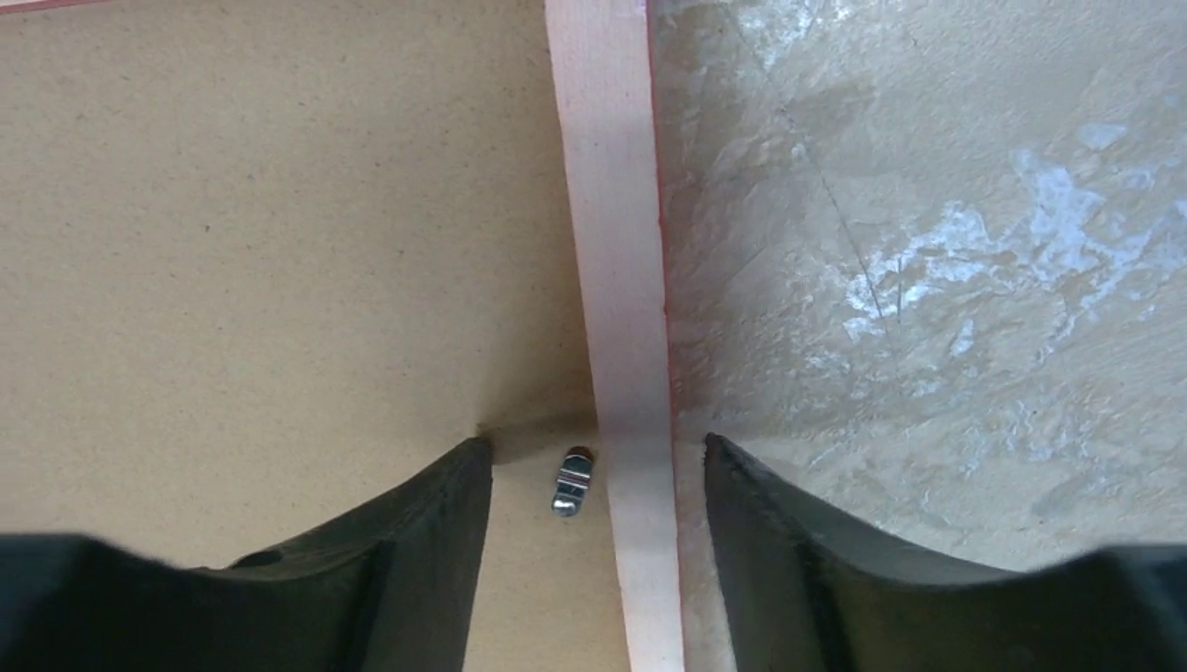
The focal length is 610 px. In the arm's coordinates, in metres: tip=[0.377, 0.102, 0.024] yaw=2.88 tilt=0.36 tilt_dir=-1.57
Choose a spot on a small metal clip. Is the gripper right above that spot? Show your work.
Small metal clip: pixel (574, 475)
Spot straight below the gripper: (599, 437)
Gap right in the image ≈ -0.006 m
Gap up in the image ≈ -0.011 m
Image right, in the arm's axes = (cos(yaw), sin(yaw)) = (cos(2.88), sin(2.88)) = (-0.966, 0.259)
Image up, in the arm's axes = (-sin(yaw), cos(yaw)) = (-0.259, -0.966)
Move = gap right × image right + gap up × image up = -0.006 × (-0.966, 0.259) + (-0.011) × (-0.259, -0.966) = (0.009, 0.009) m
Goal = tip + move = (0.377, 0.102) + (0.009, 0.009) = (0.386, 0.111) m
Distance to move = √(0.009² + 0.009²) = 0.013 m
Lined up (within 0.02 m)? 0.013 < 0.02, so yes
